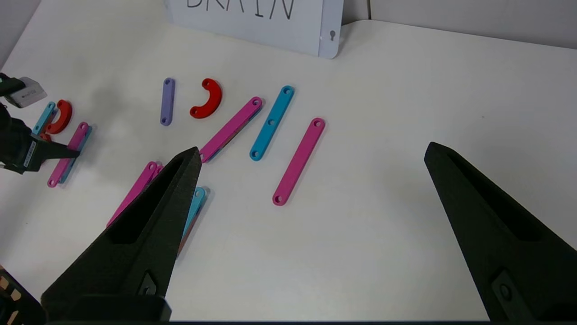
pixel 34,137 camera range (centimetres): 44.8
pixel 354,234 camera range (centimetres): 35.0
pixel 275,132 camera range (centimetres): 42.0
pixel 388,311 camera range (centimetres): 31.8
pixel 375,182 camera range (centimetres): 35.9
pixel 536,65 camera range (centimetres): 33.5
